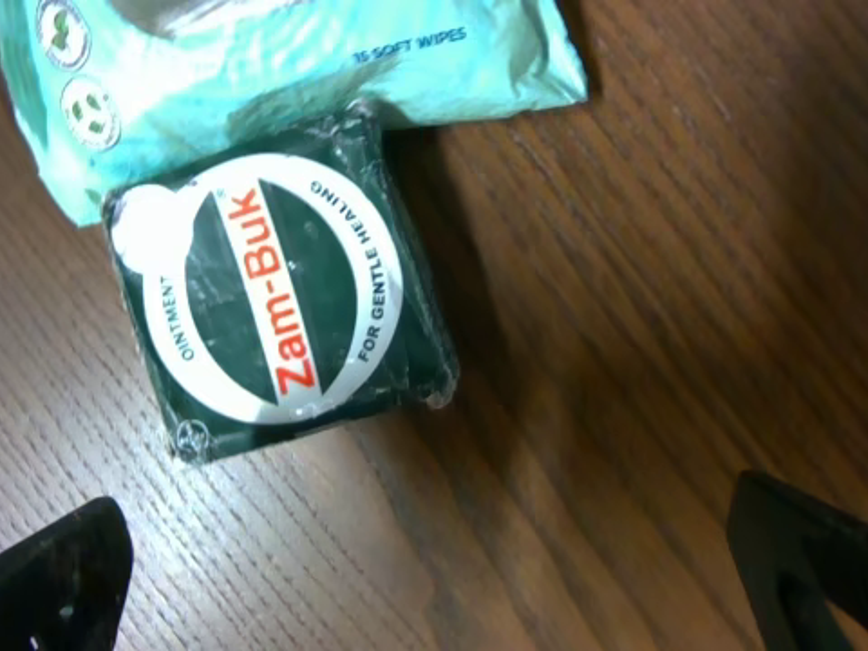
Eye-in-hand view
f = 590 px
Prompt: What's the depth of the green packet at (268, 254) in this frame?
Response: 12.2 cm

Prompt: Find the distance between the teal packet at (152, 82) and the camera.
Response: 11.2 cm

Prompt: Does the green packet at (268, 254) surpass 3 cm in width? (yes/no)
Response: Yes

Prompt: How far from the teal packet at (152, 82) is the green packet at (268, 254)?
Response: 3.9 cm

